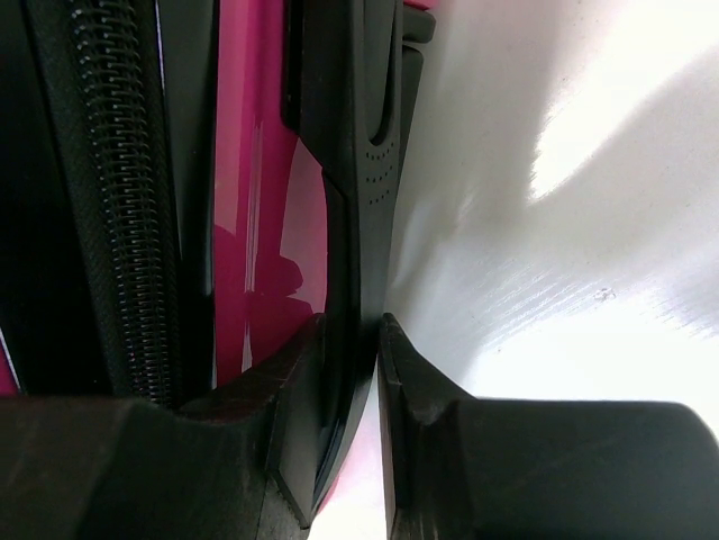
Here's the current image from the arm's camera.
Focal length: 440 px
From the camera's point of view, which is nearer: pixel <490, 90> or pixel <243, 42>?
Going with pixel <243, 42>.

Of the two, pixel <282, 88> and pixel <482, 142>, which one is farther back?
Pixel <482, 142>, by depth.

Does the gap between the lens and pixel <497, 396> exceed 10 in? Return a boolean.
false

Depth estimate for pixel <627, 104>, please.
5.0 in, roughly.

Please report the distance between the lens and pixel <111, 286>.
Depth: 4.0 in.

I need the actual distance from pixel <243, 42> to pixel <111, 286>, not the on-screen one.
Looks like 2.5 in.

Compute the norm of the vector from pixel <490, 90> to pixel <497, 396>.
Estimated: 4.8 in.

